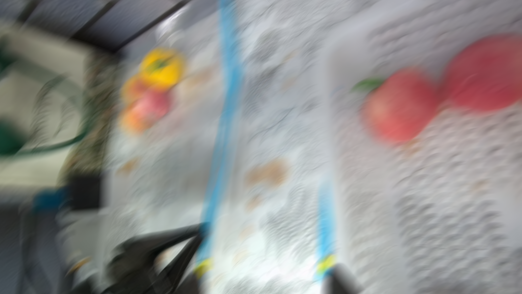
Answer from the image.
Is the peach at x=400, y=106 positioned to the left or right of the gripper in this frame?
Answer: Right.
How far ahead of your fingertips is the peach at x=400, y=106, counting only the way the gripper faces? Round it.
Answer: 15 centimeters.
